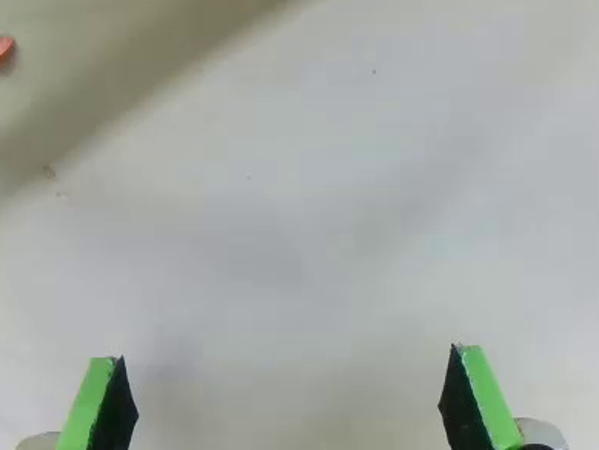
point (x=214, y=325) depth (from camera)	0.24 meters
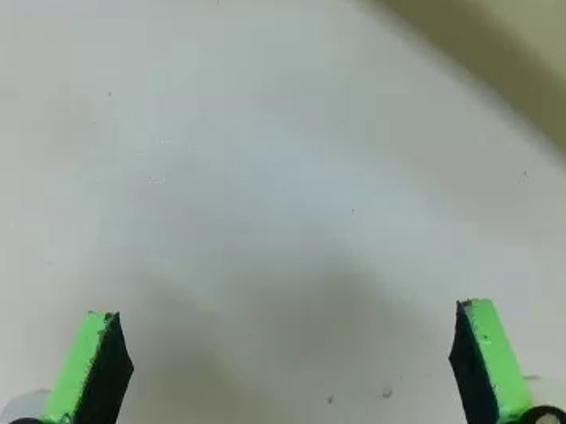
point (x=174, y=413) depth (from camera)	0.24 meters
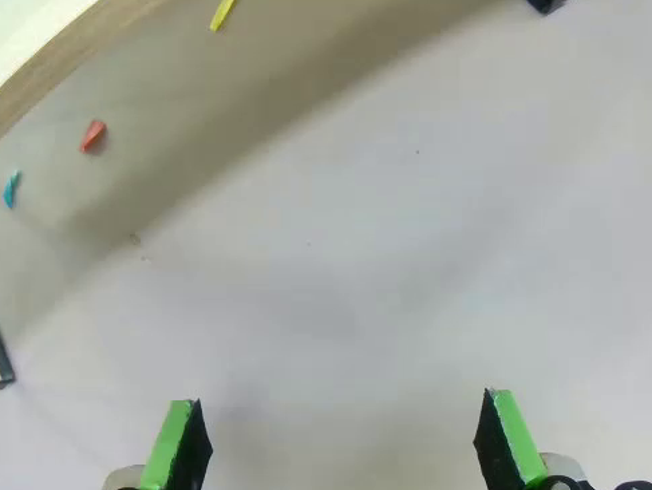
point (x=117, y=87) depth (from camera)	0.28 meters
